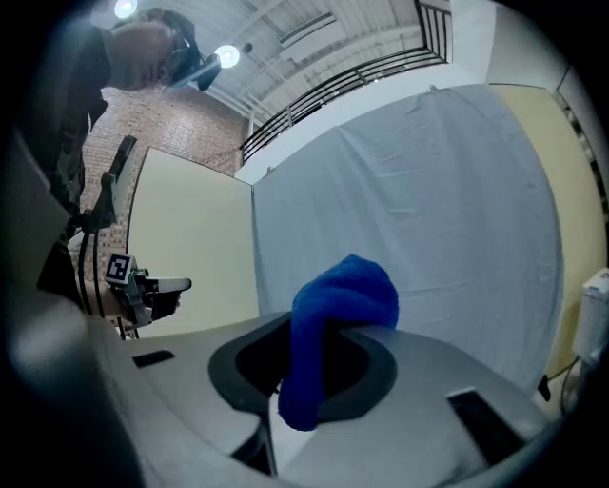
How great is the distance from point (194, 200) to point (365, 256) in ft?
3.578

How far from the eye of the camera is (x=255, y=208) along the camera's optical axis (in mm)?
1161

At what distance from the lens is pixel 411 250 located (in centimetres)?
50.7

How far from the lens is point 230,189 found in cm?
106.2

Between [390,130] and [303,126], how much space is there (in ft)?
4.954

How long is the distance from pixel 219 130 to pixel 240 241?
269.3 cm

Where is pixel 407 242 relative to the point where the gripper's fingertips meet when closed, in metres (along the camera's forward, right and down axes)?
(0.411, 0.428, -0.044)

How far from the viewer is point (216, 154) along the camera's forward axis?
2.095 metres

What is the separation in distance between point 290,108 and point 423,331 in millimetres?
3245

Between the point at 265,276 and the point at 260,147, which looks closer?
the point at 265,276

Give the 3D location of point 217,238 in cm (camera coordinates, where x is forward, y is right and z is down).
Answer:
(91.9, -62.1, -1.2)

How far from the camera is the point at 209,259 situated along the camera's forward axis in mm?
848

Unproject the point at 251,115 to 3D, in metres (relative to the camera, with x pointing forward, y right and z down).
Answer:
(2.813, -1.354, -3.145)

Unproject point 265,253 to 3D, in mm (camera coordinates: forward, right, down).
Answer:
(1069, -309, 96)

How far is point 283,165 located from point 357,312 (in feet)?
3.533

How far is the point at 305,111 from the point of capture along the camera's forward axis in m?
1.766

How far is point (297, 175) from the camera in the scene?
2.863 ft

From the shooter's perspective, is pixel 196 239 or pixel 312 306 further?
pixel 196 239

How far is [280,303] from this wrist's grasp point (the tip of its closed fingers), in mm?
969

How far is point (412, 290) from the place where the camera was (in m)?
0.496

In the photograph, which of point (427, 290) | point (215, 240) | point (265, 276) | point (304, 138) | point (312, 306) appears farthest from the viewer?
point (304, 138)

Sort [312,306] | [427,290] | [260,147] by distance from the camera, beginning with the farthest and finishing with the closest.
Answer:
[260,147]
[427,290]
[312,306]

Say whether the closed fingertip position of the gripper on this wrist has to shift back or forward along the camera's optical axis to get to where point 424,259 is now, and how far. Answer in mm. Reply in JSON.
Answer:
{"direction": "forward", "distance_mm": 368}

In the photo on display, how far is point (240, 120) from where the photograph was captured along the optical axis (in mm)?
2582

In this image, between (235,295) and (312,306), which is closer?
(312,306)

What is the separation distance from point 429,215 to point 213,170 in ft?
4.534

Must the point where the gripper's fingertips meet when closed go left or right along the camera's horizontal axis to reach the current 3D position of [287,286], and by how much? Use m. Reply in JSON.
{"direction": "left", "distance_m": 0.110}
